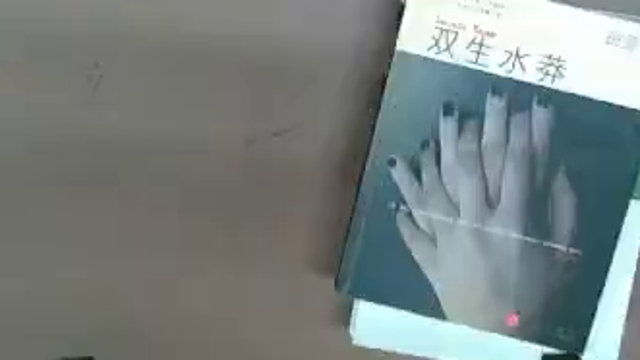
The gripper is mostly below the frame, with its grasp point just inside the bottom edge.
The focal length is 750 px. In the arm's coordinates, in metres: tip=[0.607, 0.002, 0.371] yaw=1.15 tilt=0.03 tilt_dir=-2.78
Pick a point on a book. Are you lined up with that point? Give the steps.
Book: pixel (501, 213)
Going straight down, the gripper lands at: (368, 125)
Error right in the picture ≈ 0.083 m
Error up in the picture ≈ -0.049 m
Picture right, in the arm's axes = (cos(yaw), sin(yaw)) = (cos(1.15), sin(1.15)) = (0.408, 0.913)
Picture up, in the arm's axes = (-sin(yaw), cos(yaw)) = (-0.913, 0.408)
Move = error right * picture right + error up * picture up = 0.083 * (0.408, 0.913) + (-0.049) * (-0.913, 0.408) = (0.079, 0.056) m
New position = tip + move = (0.607, 0.002) + (0.079, 0.056) = (0.686, 0.058) m
Distance to move = sqrt(0.079^2 + 0.056^2) = 0.097 m
Lined up (within 0.02 m)? 0.097 >= 0.02, so no
